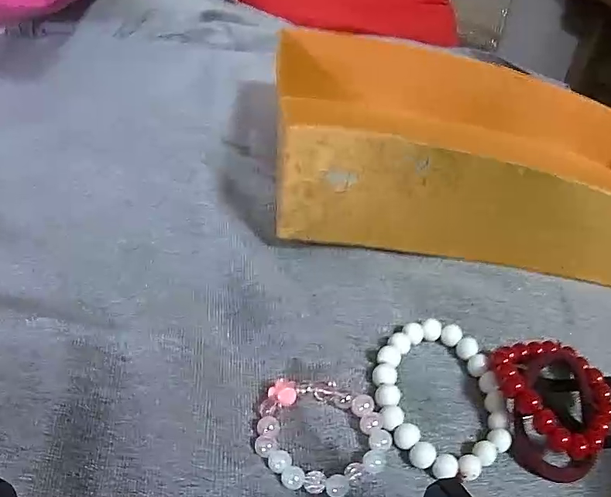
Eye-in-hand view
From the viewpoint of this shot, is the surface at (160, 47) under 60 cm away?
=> Yes.
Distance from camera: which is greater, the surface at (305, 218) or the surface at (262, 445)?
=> The surface at (305, 218).
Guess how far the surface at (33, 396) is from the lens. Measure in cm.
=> 15.0 cm.
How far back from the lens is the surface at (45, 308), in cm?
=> 18.4 cm.
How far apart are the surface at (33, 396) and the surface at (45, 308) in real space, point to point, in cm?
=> 4.7 cm.
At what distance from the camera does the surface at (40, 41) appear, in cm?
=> 43.4 cm.
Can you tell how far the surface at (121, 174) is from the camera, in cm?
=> 27.4 cm.
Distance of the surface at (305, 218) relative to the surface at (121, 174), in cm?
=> 12.4 cm.
